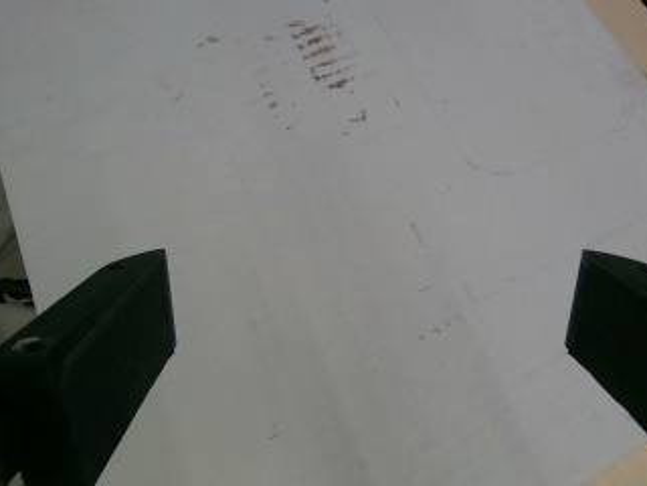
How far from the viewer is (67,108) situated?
305 millimetres

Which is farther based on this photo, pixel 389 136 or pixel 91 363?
pixel 389 136

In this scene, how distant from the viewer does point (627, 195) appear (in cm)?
33.7

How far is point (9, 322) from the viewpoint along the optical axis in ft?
1.229

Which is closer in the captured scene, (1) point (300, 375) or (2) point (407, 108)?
(1) point (300, 375)

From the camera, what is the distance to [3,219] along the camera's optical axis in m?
0.431

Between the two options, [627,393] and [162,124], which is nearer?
[627,393]

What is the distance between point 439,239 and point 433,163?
61mm

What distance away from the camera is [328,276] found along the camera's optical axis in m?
0.287

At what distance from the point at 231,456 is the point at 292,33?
0.307 meters

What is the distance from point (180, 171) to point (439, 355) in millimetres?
210

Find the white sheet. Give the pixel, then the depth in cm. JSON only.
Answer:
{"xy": [306, 252], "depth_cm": 29.0}

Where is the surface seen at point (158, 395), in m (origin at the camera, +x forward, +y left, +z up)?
(0.250, 0.094, -0.087)

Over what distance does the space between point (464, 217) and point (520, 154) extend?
0.077 m

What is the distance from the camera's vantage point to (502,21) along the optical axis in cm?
38.5

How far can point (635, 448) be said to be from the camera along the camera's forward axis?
10.70 inches

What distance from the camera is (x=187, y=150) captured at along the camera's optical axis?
30.5 cm

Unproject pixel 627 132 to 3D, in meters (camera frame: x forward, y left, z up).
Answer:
(0.358, -0.252, 0.091)
